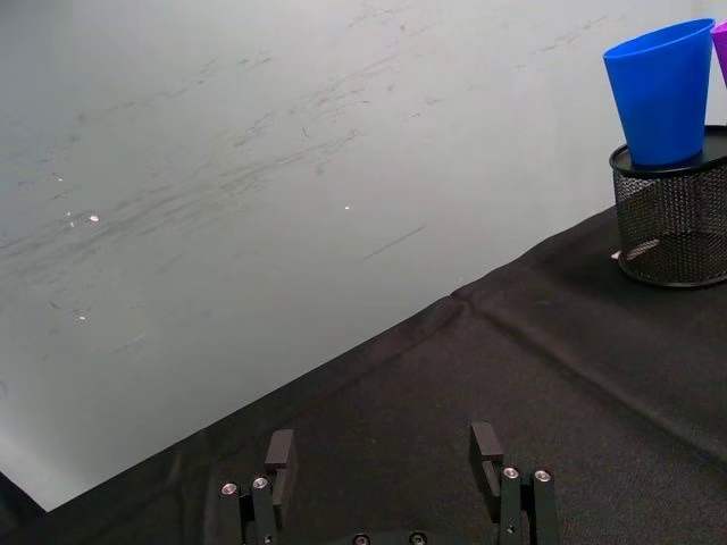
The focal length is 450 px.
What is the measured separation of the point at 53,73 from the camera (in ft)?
1.711

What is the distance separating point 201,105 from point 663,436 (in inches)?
23.39

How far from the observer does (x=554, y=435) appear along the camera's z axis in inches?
10.62

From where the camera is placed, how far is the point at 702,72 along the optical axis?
28.5 cm

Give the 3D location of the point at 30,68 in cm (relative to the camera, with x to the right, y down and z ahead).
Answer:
(-38.8, -22.8, 51.3)

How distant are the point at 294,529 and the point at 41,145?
0.534m

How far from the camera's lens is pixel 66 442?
65.0 centimetres

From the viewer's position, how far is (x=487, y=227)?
797 mm

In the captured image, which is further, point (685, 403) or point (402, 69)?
point (402, 69)

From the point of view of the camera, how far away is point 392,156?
695 mm

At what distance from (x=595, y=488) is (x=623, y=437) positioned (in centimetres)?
3.7

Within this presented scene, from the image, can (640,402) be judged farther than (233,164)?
No

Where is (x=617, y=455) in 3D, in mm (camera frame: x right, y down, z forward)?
(138, 105, 243)

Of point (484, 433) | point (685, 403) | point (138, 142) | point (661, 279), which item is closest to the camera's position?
point (484, 433)

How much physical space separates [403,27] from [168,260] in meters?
0.474

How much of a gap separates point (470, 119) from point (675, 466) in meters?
0.601

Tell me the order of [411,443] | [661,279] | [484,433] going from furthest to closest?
[661,279] > [411,443] > [484,433]

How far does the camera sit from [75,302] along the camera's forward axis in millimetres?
599

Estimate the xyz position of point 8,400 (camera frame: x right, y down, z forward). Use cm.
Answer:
(-48.7, 18.4, 60.5)

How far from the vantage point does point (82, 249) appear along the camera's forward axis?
1.914 ft

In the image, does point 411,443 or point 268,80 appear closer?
point 411,443

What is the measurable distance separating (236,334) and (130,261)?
186 millimetres

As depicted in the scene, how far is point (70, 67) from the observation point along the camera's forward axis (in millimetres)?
525
